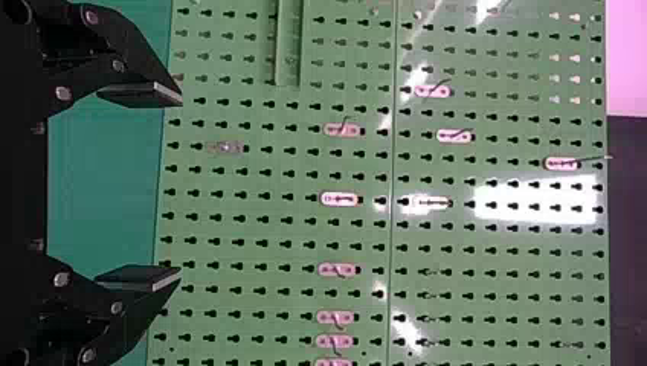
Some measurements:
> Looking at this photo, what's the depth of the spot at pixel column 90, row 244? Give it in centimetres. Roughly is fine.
73 cm
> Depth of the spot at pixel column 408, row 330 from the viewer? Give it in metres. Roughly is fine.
0.76 m
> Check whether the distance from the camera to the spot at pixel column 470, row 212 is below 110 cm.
yep
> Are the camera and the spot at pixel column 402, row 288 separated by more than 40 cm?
yep
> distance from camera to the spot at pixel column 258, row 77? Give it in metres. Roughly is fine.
0.77 m
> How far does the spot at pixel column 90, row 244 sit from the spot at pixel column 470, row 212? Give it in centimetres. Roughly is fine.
87 cm
